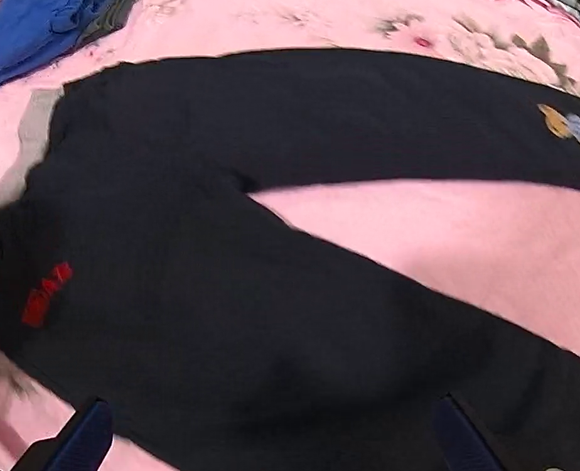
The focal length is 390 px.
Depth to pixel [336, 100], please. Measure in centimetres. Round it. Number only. 31
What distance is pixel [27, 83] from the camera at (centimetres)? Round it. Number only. 38
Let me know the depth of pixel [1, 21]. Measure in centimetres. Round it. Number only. 36
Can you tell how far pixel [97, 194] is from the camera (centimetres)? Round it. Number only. 27
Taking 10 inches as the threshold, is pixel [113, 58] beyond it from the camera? yes
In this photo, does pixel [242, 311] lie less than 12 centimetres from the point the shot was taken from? no
